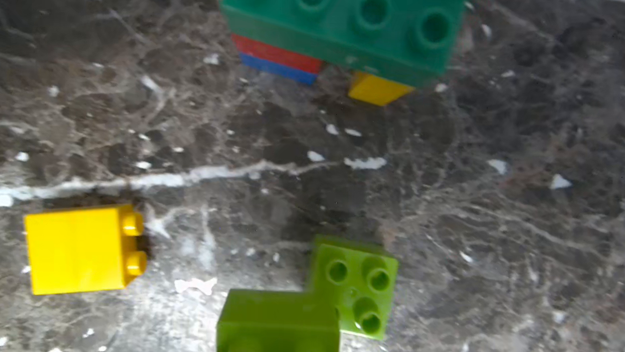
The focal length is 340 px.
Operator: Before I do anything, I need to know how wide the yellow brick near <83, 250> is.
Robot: About 0.043 meters
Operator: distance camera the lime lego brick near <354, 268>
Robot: About 0.132 meters
